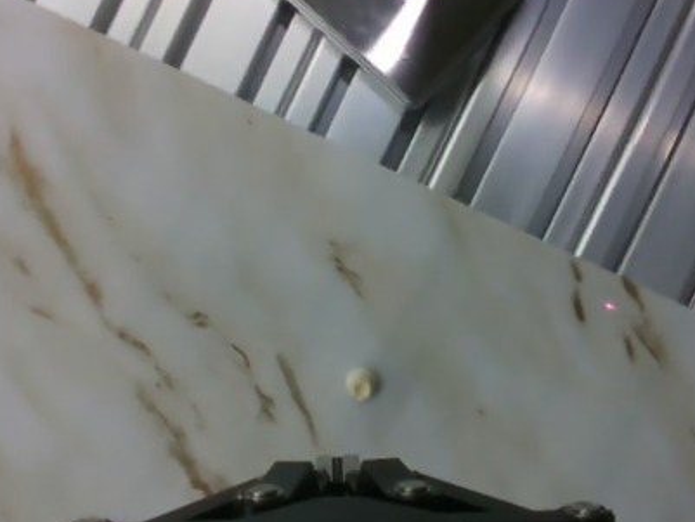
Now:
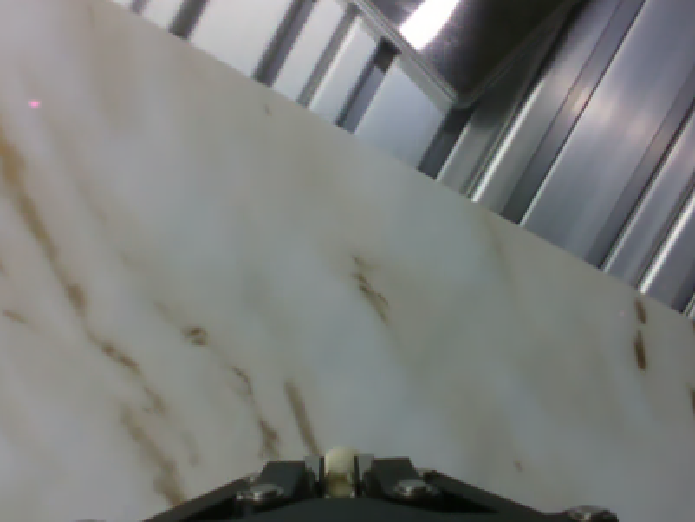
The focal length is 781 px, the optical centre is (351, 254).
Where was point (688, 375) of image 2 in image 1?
[622, 324]
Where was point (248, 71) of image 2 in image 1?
[232, 91]
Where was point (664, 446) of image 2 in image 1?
[609, 387]
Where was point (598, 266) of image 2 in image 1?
[540, 236]
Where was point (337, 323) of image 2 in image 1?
[319, 300]
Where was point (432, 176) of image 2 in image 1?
[393, 168]
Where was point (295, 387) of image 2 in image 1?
[287, 358]
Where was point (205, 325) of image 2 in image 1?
[206, 309]
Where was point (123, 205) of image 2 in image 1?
[130, 211]
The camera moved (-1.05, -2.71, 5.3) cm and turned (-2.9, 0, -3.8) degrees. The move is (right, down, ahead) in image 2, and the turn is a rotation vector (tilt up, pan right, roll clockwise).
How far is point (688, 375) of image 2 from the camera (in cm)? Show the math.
Same point in image 1: (622, 324)
Lens distortion: small
Corrected for the turn = (622, 324) rotated by (2.9, 0, 3.8) degrees = (617, 302)
Shift in y = 302 − 375 = -73 px
Pixels from centre = 302 − 254 = 48 px
Depth = (focal length × move down − pixels from centre × move ahead) / shift = (781 × (-2.71) − 48 × 5.3) / (-73) = (-2116.51 − 254.4) / (-73) = -2370.91 / (-73) = 32.5 cm
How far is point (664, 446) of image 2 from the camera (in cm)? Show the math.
Same point in image 1: (609, 387)
Lens distortion: small
Corrected for the turn = (609, 387) rotated by (2.9, 0, 3.8) degrees = (599, 363)
Shift in y = 363 − 446 = -83 px
Pixels from centre = 363 − 254 = 109 px
Depth = (focal length × move down − pixels from centre × move ahead) / shift = (781 × (-2.71) − 109 × 5.3) / (-83) = (-2116.51 − 577.7) / (-83) = -2694.21 / (-83) = 32.5 cm
